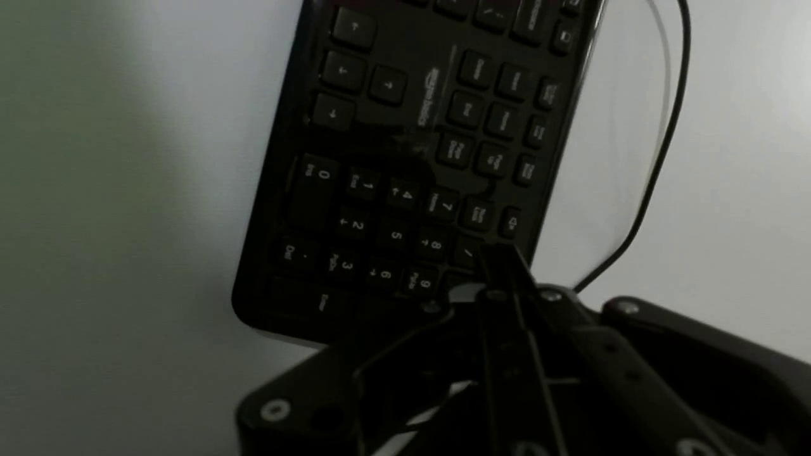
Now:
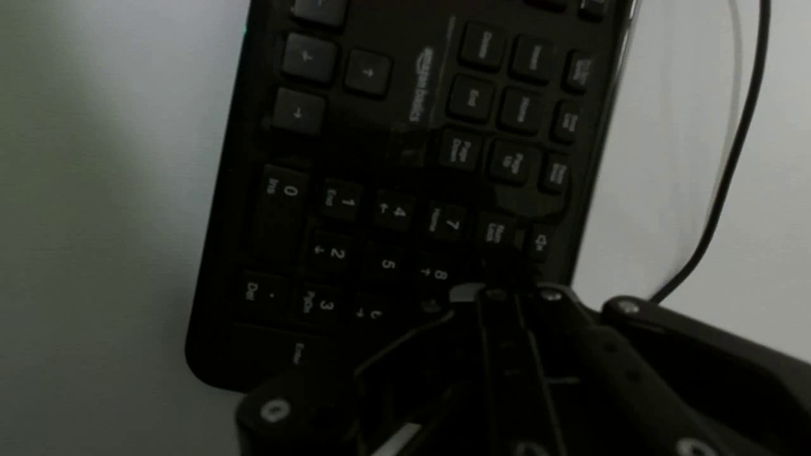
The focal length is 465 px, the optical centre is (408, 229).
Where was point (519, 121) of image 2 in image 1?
[501, 130]
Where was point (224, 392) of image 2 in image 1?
[258, 333]
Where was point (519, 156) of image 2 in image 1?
[500, 156]
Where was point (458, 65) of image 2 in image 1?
[457, 83]
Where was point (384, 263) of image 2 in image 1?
[393, 234]
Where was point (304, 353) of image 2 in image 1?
[327, 304]
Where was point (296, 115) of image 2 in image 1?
[331, 115]
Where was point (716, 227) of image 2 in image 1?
[643, 218]
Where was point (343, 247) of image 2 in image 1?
[362, 221]
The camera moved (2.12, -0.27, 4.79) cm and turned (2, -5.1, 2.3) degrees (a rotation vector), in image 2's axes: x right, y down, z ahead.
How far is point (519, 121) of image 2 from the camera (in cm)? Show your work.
Same point in image 1: (501, 130)
Lens distortion: small
Without the rotation = (501, 130) rotated by (-2, 5.1, -2.3) degrees = (540, 140)
Shift in x = 540 - 519 = 21 px
Pixels from centre = 540 - 408 = 132 px
Depth = (focal length * move right - pixels from centre * move ahead) / shift = (465 * 2.12 - 132 * 4.79) / 21 = (985.8 - 632.28) / 21 = 353.52 / 21 = 16.8 cm
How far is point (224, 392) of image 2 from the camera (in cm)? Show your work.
Same point in image 1: (258, 333)
Lens distortion: small
Without the rotation = (258, 333) rotated by (-2, 5.1, -2.3) degrees = (306, 353)
Shift in x = 306 - 224 = 82 px
Pixels from centre = 306 - 408 = -102 px
Depth = (focal length * move right - pixels from centre * move ahead) / shift = (465 * 2.12 - (-102) * 4.79) / 82 = (985.8 - (-488.58)) / 82 = 1474.38 / 82 = 18.0 cm
